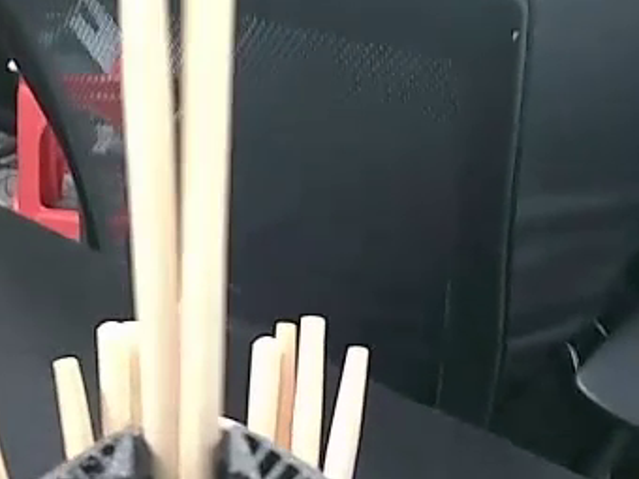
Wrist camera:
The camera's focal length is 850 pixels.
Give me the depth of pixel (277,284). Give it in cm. It's about 56.8cm away.
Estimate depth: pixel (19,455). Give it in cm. About 37.0cm.
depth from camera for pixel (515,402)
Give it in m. Roughly 0.687m.
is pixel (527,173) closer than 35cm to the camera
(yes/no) No
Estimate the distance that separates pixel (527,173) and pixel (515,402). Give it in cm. Roughly 18.2cm in a straight line.
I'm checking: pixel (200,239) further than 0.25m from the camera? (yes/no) No
